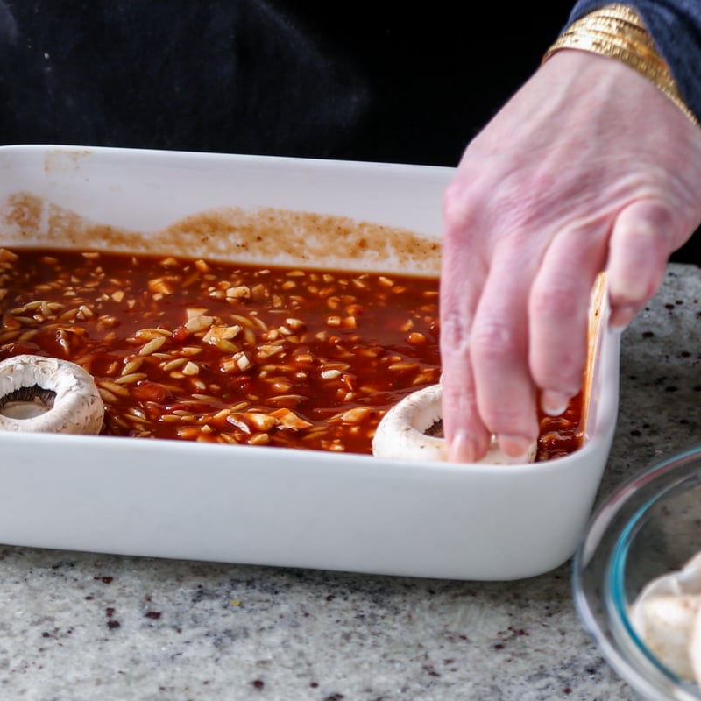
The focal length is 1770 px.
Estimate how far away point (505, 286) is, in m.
0.572
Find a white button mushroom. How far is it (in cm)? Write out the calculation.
Pixel: (424, 431)
Endpoints: (380, 421), (535, 456)
Span in the image = sqrt((535 - 380)^2 + (456 - 421)^2) = 159 px
Actual span: about 5.9 cm
Distance = focal length * actual span / span in the image = 1770 * 5.9 / 159 = 65.7 cm
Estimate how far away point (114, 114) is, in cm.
89.1
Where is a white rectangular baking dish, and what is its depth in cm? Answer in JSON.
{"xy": [188, 472], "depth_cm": 59.9}
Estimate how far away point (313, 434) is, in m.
0.679
